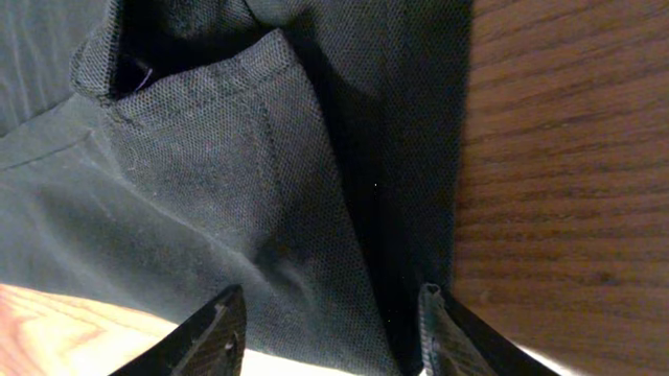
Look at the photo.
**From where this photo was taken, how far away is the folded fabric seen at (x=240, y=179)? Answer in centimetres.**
10.2 cm.

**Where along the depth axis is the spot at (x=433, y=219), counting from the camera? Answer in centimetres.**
8.9 cm.

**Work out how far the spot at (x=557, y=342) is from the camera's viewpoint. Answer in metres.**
0.082 m.

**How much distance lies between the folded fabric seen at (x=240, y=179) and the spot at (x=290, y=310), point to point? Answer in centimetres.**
4.6 cm.

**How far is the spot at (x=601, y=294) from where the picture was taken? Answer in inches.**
2.9 in.

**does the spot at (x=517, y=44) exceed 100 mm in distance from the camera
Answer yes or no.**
No.

